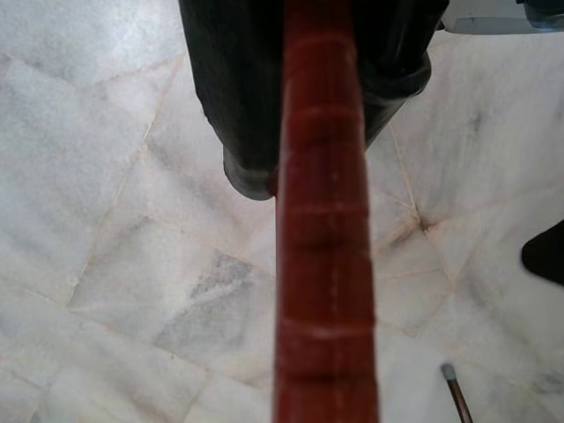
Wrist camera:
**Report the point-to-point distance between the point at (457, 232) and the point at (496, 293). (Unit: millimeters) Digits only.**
166

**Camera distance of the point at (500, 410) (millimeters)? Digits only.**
790

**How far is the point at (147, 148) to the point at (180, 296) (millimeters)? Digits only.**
284

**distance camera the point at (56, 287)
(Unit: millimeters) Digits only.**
660

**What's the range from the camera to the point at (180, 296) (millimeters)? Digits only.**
677

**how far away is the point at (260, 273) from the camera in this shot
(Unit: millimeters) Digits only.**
674

